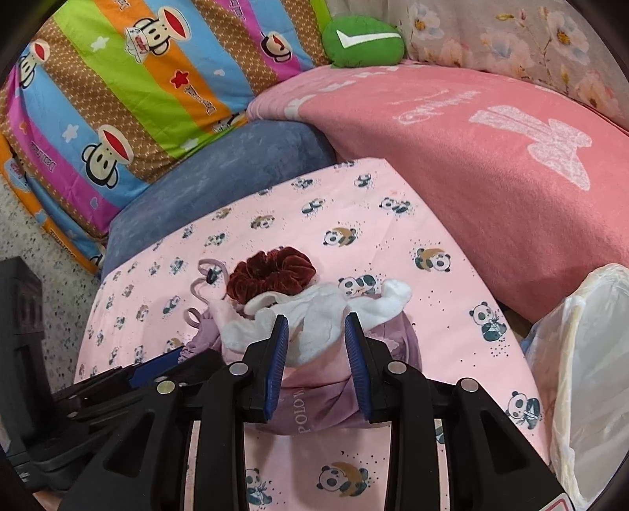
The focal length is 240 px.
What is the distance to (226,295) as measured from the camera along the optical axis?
9.89 inches

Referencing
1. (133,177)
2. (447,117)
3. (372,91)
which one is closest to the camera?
(447,117)

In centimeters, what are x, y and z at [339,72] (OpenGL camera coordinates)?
(8.6, 71.6, -70.1)

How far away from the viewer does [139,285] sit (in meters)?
0.33

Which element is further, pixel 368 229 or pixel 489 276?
pixel 489 276

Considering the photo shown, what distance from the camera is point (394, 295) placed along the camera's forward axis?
13.3 centimetres

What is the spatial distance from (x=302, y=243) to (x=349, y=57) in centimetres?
96.0

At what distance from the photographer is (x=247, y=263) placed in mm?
234

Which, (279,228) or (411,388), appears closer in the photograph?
(411,388)

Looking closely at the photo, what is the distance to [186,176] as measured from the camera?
62.1cm

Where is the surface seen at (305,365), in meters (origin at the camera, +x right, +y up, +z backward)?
(-0.006, -0.054, -0.123)

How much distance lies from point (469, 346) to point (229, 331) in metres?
0.17

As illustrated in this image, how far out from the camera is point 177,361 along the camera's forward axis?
144mm

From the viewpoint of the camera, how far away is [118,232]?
1.739 feet

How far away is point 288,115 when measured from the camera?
59.0 centimetres

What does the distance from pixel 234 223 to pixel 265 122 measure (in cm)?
53.8

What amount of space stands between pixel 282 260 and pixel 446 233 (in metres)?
0.17
